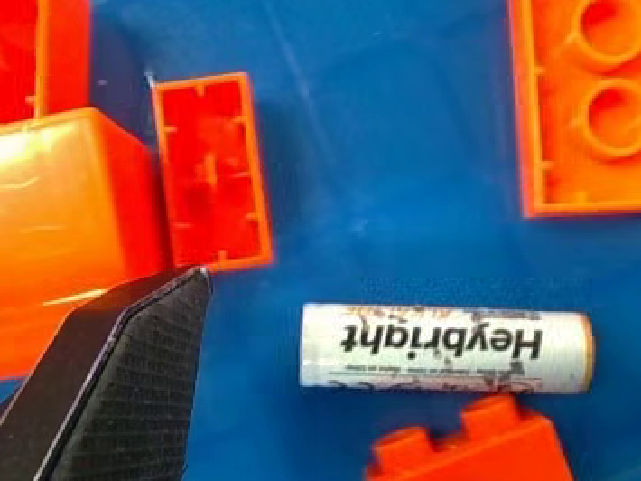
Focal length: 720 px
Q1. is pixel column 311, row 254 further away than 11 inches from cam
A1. Nope

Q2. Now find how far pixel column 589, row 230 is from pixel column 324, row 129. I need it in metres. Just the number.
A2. 0.051

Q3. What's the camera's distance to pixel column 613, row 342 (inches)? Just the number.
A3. 4.9

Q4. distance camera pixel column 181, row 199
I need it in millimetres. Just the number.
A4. 118

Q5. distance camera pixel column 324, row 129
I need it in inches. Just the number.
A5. 5.1

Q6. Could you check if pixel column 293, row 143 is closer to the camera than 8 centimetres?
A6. Nope

